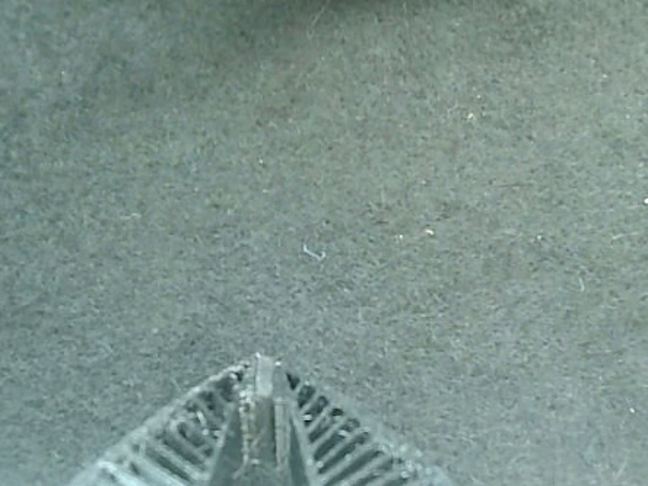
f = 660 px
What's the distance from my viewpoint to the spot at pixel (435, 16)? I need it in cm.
15.8 cm from the camera.
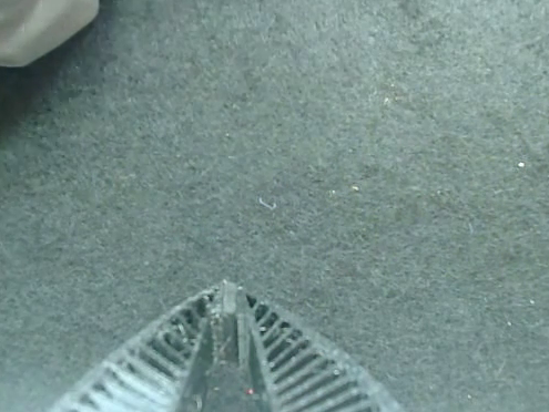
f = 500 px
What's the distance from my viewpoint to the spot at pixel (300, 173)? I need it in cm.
14.8 cm from the camera.
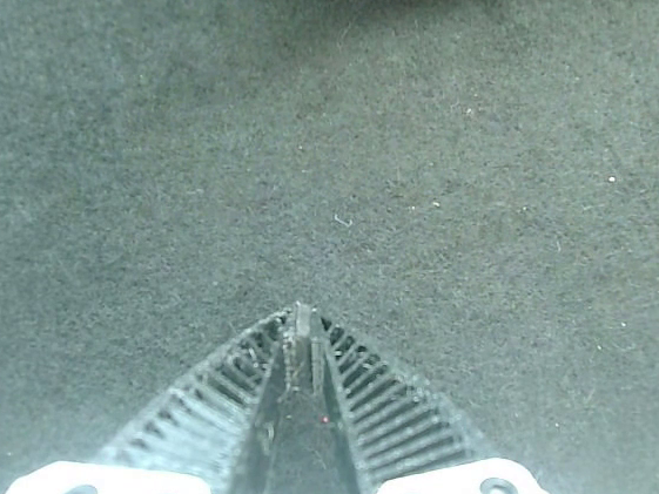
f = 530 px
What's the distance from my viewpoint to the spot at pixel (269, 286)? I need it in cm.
15.1 cm from the camera.
